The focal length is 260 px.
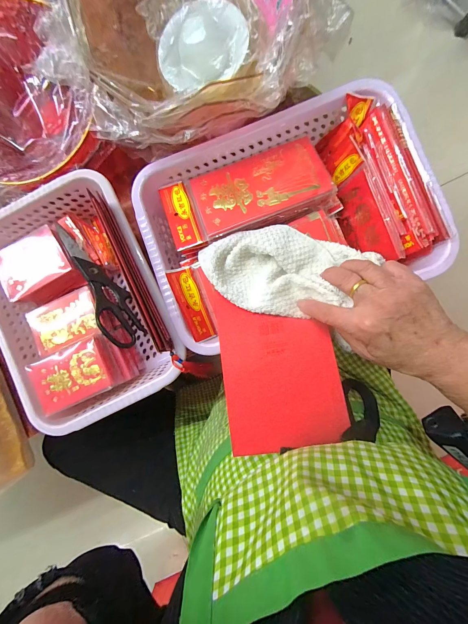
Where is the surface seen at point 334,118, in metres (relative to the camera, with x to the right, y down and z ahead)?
(0.131, -0.252, 0.335)

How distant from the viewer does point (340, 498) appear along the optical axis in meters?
0.167

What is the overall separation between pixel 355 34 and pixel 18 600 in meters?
1.732

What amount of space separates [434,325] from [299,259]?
5.62 inches

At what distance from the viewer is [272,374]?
0.948ft

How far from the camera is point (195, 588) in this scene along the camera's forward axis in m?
0.176

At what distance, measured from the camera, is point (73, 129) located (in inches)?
15.01

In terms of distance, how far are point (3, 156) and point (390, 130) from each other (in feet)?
1.728

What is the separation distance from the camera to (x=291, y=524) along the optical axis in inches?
6.69

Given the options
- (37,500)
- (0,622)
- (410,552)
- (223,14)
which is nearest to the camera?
(410,552)

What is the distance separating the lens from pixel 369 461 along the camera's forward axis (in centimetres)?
20.6

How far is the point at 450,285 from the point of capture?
103.7 cm

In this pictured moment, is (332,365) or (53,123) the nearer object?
(332,365)

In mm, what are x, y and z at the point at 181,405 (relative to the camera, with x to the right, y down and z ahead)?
(-122, 216, 595)

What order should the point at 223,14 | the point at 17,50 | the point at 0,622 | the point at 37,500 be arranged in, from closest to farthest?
the point at 0,622, the point at 223,14, the point at 17,50, the point at 37,500

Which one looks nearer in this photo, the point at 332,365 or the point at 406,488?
the point at 406,488

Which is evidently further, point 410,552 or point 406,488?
point 406,488

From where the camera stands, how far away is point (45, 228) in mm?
355

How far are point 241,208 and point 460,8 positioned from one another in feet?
4.125

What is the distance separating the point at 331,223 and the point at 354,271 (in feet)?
0.398

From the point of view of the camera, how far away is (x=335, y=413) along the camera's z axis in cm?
26.7

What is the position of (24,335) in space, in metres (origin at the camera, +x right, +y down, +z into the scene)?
(-0.290, 0.032, 0.356)

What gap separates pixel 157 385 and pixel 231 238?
0.204m
